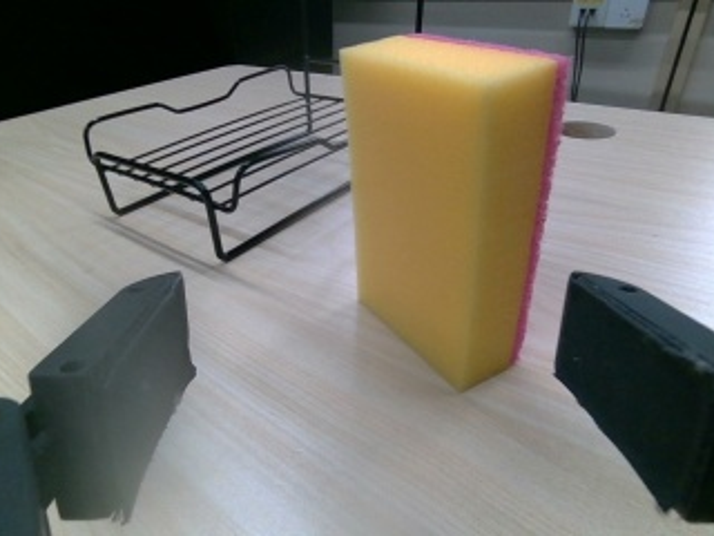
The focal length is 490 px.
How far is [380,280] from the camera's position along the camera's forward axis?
7.90 inches

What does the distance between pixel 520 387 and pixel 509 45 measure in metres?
1.390

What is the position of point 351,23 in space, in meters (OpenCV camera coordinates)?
(-0.019, -0.783, 1.547)

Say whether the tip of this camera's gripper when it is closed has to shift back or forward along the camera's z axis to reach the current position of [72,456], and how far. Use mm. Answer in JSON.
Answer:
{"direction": "back", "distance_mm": 49}

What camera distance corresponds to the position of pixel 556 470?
152 millimetres

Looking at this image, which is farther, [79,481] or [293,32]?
[293,32]

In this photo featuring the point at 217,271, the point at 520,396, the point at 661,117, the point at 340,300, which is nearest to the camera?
the point at 520,396

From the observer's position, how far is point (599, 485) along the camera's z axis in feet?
0.484

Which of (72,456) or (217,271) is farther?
(217,271)

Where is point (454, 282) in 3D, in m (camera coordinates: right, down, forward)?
(0.031, 0.005, 0.157)

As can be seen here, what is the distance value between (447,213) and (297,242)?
0.451ft

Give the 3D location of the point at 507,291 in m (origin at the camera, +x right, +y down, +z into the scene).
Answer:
(0.049, 0.008, 0.162)

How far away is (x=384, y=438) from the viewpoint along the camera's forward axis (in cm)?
16.2

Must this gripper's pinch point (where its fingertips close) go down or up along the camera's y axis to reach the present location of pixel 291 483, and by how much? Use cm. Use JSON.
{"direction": "down", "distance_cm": 6.0}

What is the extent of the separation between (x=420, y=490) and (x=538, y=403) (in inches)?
2.18

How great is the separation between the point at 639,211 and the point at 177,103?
48.3 centimetres

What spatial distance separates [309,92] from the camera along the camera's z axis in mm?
413

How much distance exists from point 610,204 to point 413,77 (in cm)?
21.0

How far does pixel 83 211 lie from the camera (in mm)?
316

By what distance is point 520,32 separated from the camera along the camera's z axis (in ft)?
4.336

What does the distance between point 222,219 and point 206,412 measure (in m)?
0.152

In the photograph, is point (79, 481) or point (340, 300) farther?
point (340, 300)

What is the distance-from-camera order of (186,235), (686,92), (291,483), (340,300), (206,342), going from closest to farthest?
(291,483), (206,342), (340,300), (186,235), (686,92)

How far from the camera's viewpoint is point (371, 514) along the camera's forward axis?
140mm

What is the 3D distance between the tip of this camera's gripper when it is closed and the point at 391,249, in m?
0.073

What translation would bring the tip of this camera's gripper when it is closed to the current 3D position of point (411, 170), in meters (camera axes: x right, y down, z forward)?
(0.015, -0.037, 0.043)

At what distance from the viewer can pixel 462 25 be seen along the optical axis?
4.550 ft
